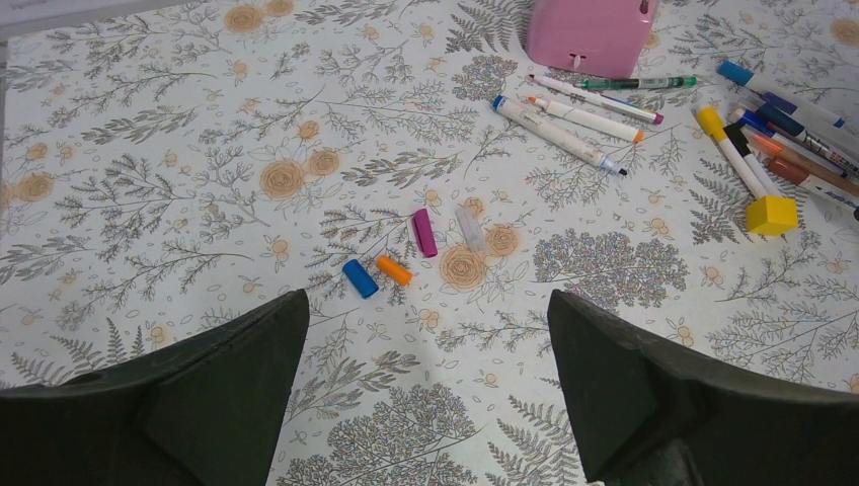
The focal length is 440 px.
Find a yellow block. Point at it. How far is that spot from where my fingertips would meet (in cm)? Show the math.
Where the fingertips would meet: at (425, 302), depth ≈ 14.9 cm
Yellow block: at (771, 213), depth ≈ 36.2 cm
Ahead = object depth − fingertip depth = 36.2 − 14.9 = 21.3 cm
Right of the fingertips ≈ 28.8 cm
Down from the fingertips ≈ -4.8 cm
Straight-line distance = √(ahead² + right² + down²) = √(21.3² + 28.8² + (-4.8)²) = 36.1 cm
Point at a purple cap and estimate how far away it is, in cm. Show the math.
Location: (421, 217)
Edges: (418, 211), (430, 257)
Apparent size = √((430 − 418)² + (257 − 211)²) = 48 px
Physical size ≈ 4.1 cm
Depth = focal length × physical size ÷ apparent size = 440 × 4.1 ÷ 48 = 37.6 cm
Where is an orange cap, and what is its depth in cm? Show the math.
Location: (401, 275)
Edges: (378, 259), (410, 282)
Apparent size = √((410 − 378)² + (282 − 259)²) = 39 px
Physical size ≈ 3.3 cm
Depth = focal length × physical size ÷ apparent size = 440 × 3.3 ÷ 39 = 37.2 cm
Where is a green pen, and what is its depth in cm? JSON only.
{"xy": [681, 81], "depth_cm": 42.9}
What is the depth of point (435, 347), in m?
0.35
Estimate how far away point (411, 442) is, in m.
0.32
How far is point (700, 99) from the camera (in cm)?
43.1
